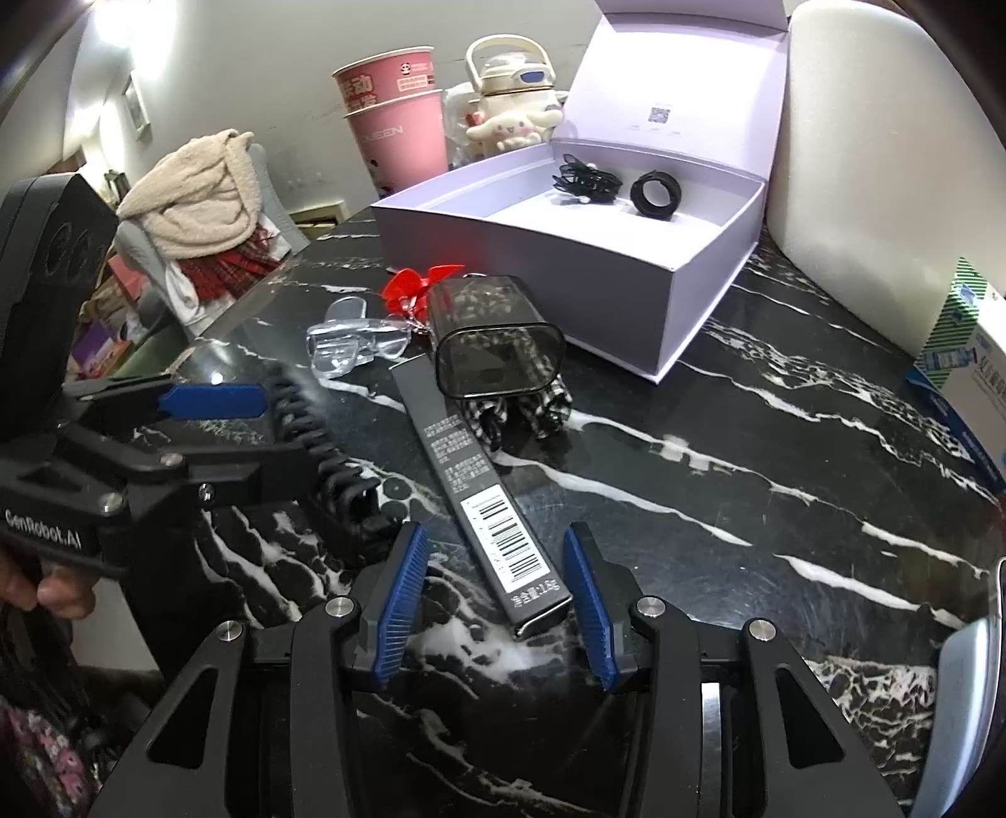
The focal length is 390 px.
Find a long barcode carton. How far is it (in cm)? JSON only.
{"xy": [532, 594], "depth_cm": 9.6}
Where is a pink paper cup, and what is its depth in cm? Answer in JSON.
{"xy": [400, 134], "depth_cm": 23.4}
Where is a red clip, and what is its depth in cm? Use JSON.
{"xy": [403, 296], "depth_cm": 20.6}
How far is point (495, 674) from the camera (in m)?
0.104
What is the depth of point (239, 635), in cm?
6.0
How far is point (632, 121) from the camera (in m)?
0.262
